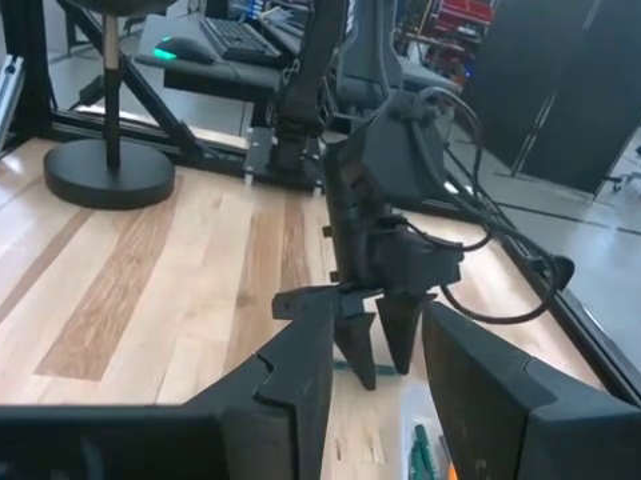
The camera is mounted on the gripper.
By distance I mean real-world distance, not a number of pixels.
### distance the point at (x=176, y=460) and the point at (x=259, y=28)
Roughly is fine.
around 143 cm

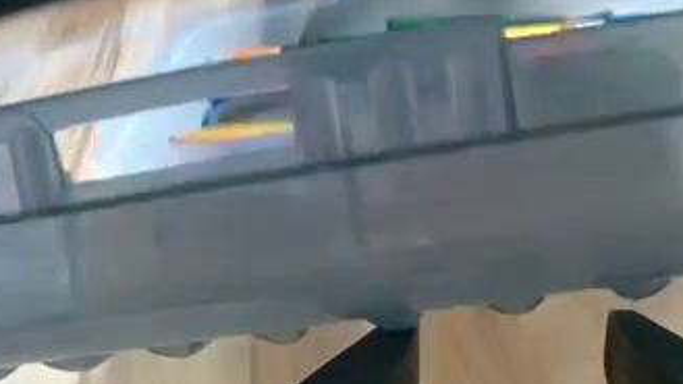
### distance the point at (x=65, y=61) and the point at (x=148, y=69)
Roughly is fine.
around 8 cm

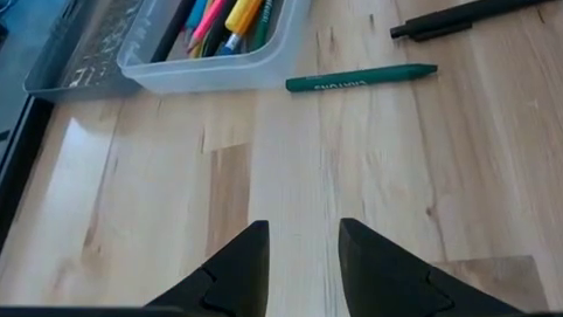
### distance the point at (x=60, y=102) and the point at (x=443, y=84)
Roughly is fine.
around 33 cm

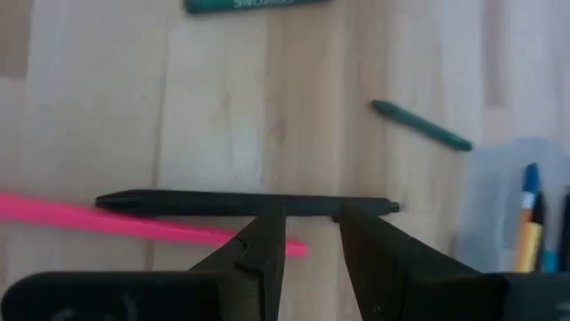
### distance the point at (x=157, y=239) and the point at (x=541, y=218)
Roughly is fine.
around 25 cm

